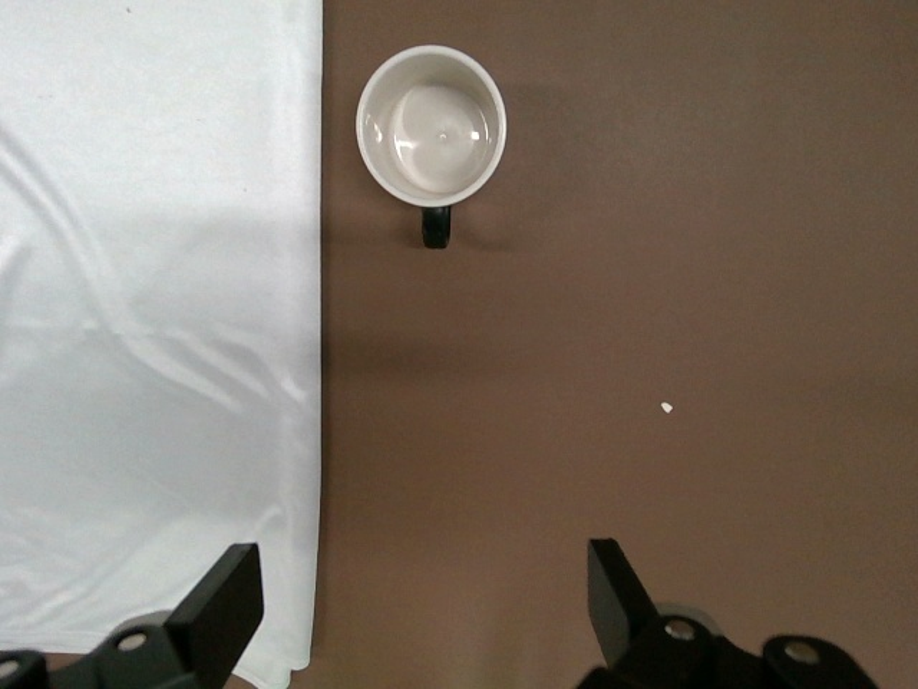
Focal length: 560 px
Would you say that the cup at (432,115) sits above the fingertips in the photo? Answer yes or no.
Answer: Yes.
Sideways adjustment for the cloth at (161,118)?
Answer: Left 22.3 centimeters.
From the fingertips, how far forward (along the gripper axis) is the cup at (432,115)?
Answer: 28.3 centimeters.
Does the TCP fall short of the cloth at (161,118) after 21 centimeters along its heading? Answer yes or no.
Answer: Yes.
